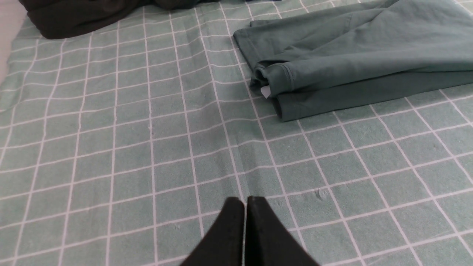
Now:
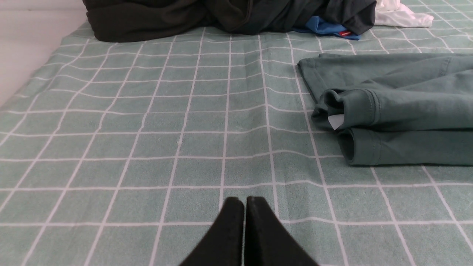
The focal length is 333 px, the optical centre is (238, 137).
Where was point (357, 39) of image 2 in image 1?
[280, 0]
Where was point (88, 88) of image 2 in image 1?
[57, 92]
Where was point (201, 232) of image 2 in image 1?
[184, 193]
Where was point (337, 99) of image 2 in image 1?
[264, 75]
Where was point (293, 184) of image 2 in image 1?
[243, 145]
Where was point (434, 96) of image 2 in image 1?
[332, 61]
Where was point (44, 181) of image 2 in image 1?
[52, 181]
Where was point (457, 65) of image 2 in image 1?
[357, 20]
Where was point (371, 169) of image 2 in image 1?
[297, 121]
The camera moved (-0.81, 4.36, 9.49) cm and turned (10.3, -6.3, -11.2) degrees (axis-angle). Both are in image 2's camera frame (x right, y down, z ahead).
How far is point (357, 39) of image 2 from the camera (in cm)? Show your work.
In image 1: (280, 0)
Lens distortion: small
With the camera's turn undone = (280, 0) rotated by (-10.3, 6.3, 11.2) degrees = (334, 77)
Parallax in y = 77 − 39 = 38 px
Pixels from centre = 77 − 137 = -60 px
Depth = (focal length × move down − pixels from centre × move ahead) ÷ parallax = (333 × 4.36 − (-60) × 9.49) ÷ 38 = (1451.88 − (-569.4)) ÷ 38 = 2021.28 ÷ 38 = 53.2 cm
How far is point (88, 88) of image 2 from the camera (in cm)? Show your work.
In image 1: (57, 92)
Lens distortion: small
With the camera's turn undone = (57, 92) rotated by (-10.3, 6.3, 11.2) degrees = (110, 124)
Parallax in y = 124 − 88 = 36 px
Pixels from centre = 124 − 137 = -13 px
Depth = (focal length × move down − pixels from centre × move ahead) ÷ parallax = (333 × 4.36 − (-13) × 9.49) ÷ 36 = (1451.88 − (-123.37)) ÷ 36 = 1575.25 ÷ 36 = 43.8 cm
